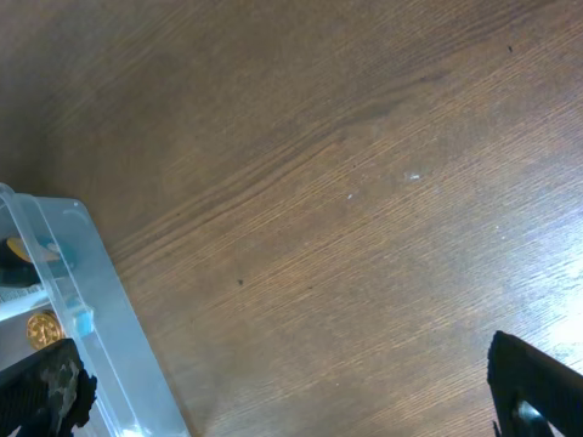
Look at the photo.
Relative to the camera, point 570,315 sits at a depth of 0.33 meters.
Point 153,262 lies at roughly 0.39 meters from the camera.
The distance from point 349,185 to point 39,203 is 0.27 meters.
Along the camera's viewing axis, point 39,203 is 0.33 meters out.
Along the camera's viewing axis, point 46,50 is 0.40 meters out.
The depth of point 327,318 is 0.36 meters.
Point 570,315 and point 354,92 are 0.25 meters apart.
